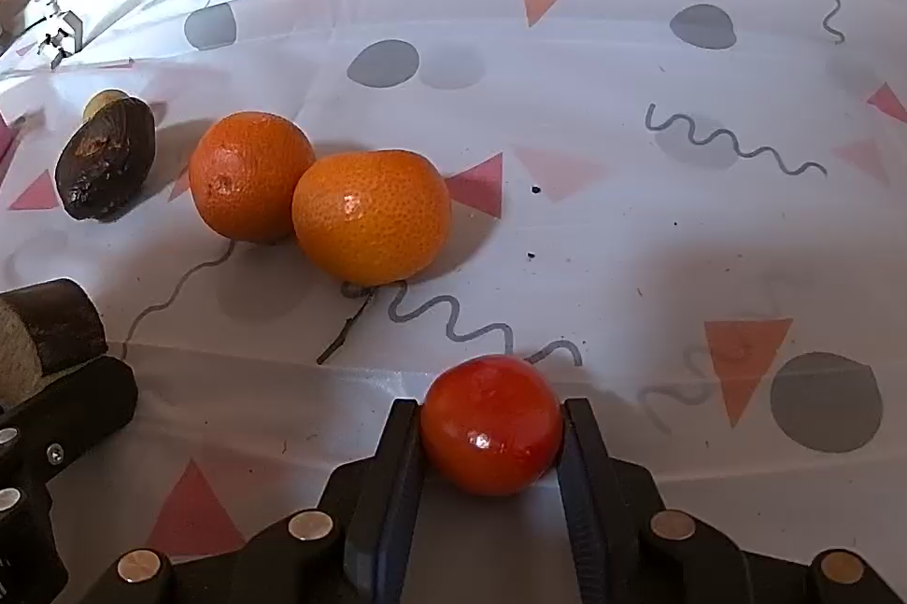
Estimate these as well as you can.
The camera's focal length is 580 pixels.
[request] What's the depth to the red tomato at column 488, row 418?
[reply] ~4.1 in
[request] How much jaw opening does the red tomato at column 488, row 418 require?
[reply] ~1.1 in
